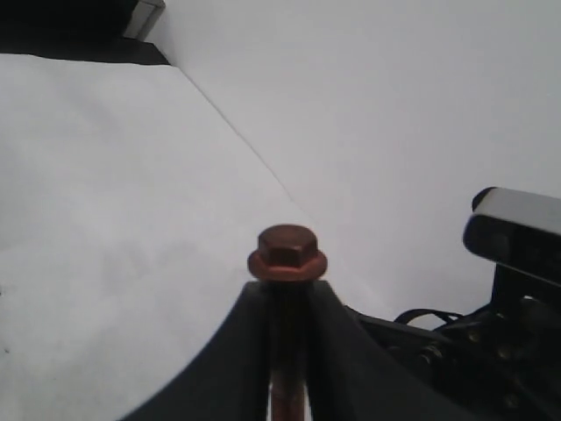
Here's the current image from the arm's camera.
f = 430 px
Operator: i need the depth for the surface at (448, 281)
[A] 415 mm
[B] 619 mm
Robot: [B]
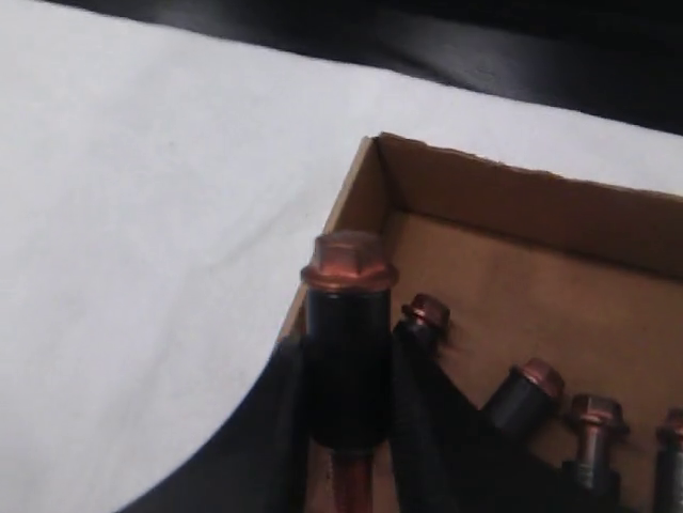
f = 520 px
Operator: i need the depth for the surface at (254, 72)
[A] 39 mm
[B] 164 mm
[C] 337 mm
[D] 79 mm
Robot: [C]
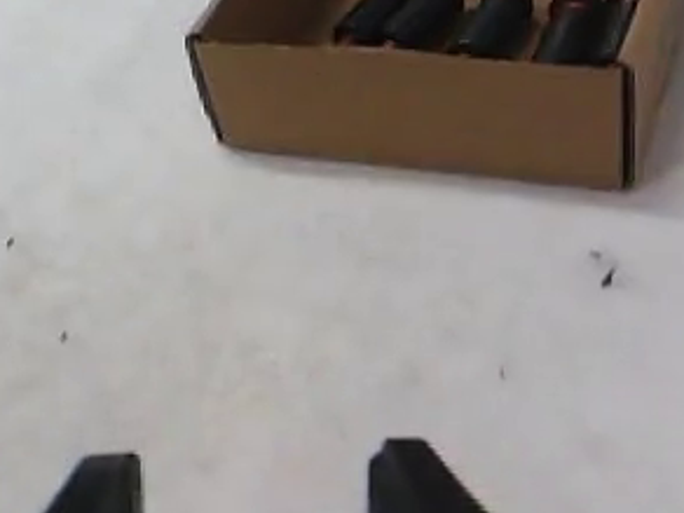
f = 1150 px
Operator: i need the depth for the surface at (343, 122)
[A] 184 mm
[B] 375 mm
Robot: [B]
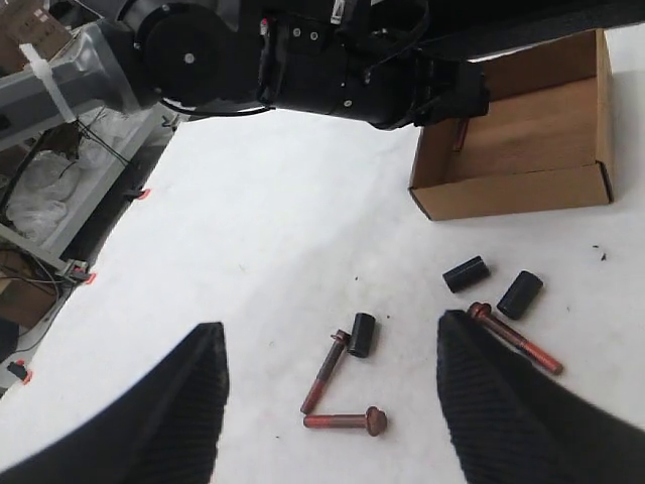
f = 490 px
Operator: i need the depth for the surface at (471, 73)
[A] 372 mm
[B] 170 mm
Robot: [A]
